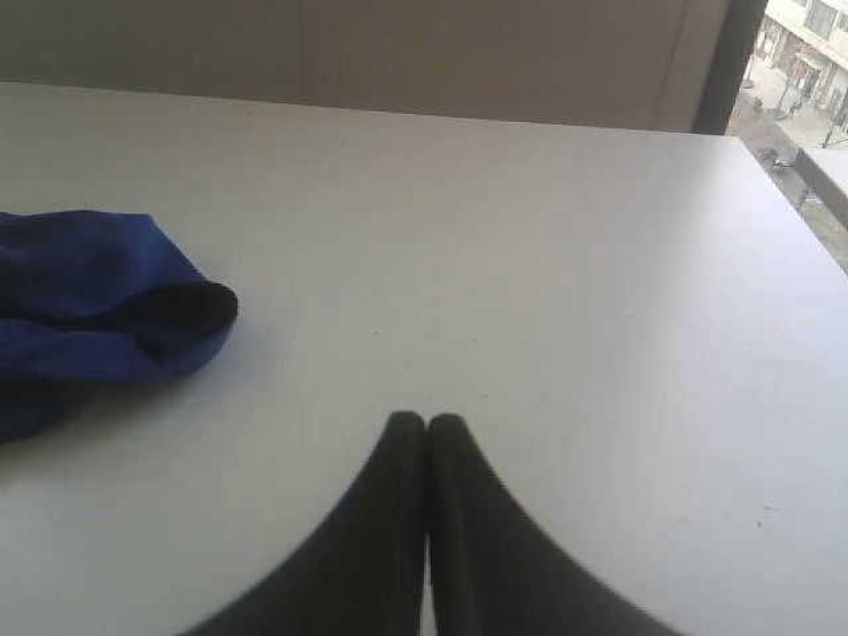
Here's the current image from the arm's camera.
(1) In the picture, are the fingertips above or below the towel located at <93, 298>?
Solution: Below
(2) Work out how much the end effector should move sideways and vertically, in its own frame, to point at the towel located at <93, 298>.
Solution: Left by 0.191 meters / down by 0.063 meters
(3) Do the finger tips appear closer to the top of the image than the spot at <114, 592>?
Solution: Yes
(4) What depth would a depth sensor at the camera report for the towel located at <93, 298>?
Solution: 0.385 meters
